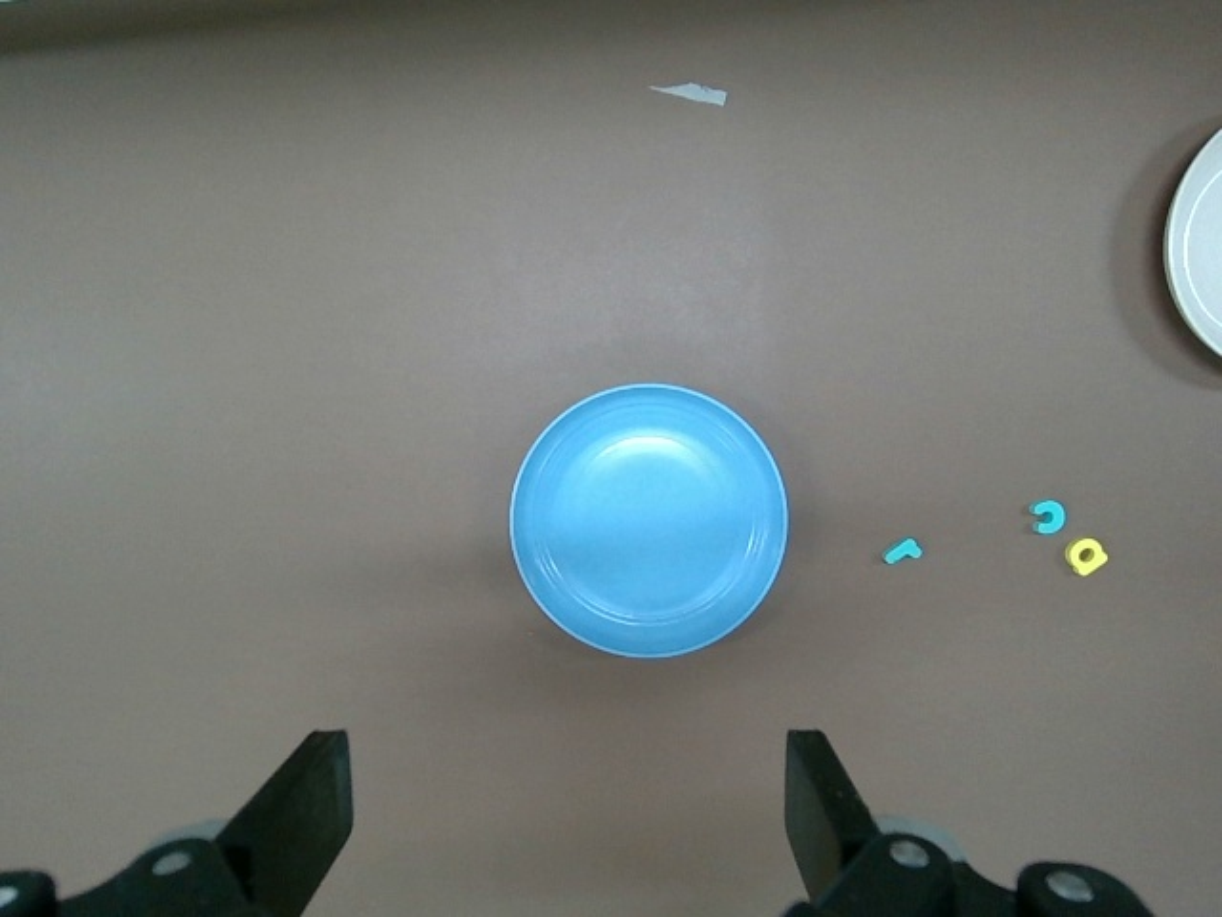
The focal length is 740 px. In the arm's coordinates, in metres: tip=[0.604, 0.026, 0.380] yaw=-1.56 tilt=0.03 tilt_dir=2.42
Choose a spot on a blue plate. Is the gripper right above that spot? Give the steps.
Blue plate: pixel (650, 520)
Where the gripper would land: (615, 493)
Error right in the image ≈ 0.025 m
Error up in the image ≈ -0.020 m
Image right, in the arm's axes = (cos(yaw), sin(yaw)) = (cos(-1.56), sin(-1.56)) = (0.011, -1.000)
Image up, in the arm's axes = (-sin(yaw), cos(yaw)) = (1.000, 0.011)
Move = error right × image right + error up × image up = 0.025 × (0.011, -1.000) + (-0.020) × (1.000, 0.011) = (-0.020, -0.025) m
New position = tip + move = (0.604, 0.026) + (-0.020, -0.025) = (0.584, 0.001) m
Distance to move = √((-0.020)² + (-0.025)²) = 0.032 m
Lined up (within 0.02 m)? 0.032 ≥ 0.02, so no
